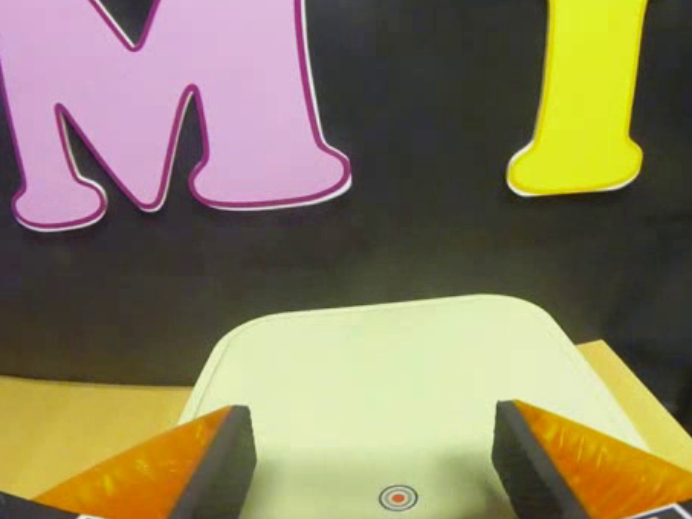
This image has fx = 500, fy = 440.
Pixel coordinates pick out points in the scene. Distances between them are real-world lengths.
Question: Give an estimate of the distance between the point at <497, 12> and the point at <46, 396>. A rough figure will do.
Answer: 80 cm

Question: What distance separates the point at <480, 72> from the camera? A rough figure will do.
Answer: 38 cm

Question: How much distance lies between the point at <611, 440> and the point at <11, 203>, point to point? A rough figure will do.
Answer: 54 cm

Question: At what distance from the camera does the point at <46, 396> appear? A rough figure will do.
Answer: 62 cm

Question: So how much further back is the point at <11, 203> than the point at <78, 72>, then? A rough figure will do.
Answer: 7 cm

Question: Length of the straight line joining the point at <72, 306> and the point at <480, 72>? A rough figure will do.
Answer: 53 cm

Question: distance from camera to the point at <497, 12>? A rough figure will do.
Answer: 35 cm

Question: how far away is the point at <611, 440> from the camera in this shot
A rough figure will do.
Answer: 11 cm

